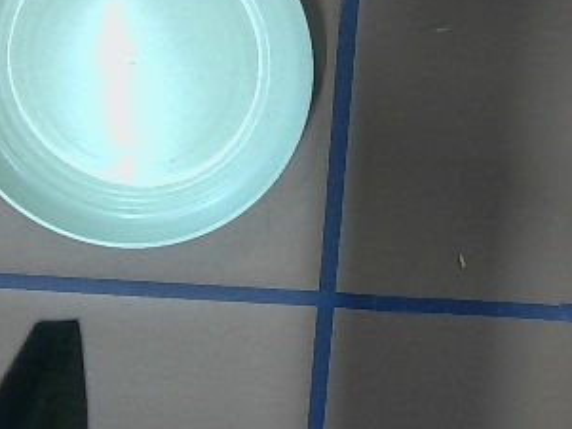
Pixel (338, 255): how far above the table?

0.0 cm

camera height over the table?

48.9 cm

